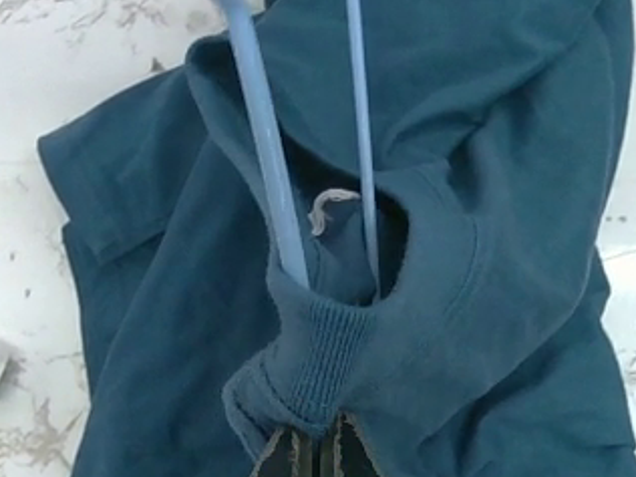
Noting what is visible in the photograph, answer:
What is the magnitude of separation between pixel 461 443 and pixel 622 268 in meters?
0.11

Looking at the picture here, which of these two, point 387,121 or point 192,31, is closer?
point 387,121

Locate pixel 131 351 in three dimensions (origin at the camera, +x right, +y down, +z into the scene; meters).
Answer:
(-0.088, 0.054, 0.372)

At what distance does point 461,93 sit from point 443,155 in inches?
0.96

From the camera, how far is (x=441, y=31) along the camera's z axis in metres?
0.32

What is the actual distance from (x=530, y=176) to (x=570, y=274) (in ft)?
0.16

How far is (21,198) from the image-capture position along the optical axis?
1.433 ft

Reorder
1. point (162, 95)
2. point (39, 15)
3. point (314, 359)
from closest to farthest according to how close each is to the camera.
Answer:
point (314, 359) < point (162, 95) < point (39, 15)

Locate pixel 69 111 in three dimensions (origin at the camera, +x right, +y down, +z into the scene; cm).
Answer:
(-13.6, -6.8, 44.3)

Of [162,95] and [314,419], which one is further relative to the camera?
[162,95]

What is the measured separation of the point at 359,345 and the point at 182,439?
25.7cm

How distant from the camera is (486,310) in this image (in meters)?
0.25

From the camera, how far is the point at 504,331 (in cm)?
25.5

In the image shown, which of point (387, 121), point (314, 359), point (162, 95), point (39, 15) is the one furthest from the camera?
point (39, 15)

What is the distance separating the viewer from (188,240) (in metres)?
0.38

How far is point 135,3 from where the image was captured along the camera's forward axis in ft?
1.48

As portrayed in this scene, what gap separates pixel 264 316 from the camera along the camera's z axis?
37.8 centimetres

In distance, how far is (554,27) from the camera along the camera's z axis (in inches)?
12.57

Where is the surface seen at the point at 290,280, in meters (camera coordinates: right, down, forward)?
(-0.005, 0.007, 0.132)

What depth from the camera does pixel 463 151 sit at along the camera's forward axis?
0.31 metres

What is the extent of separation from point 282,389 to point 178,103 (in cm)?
29.9

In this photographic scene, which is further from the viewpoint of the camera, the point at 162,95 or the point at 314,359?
the point at 162,95

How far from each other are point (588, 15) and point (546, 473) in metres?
0.19
